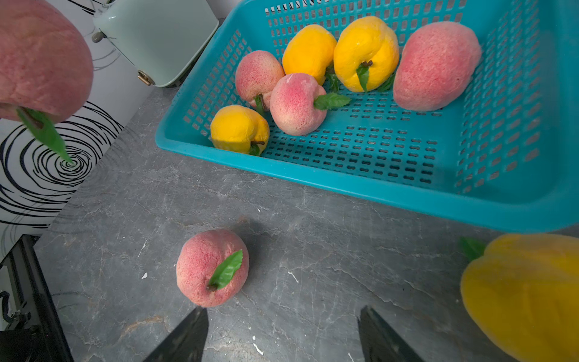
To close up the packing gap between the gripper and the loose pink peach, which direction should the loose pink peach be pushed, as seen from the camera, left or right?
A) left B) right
B) right
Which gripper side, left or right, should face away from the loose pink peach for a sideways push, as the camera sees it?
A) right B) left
A) right
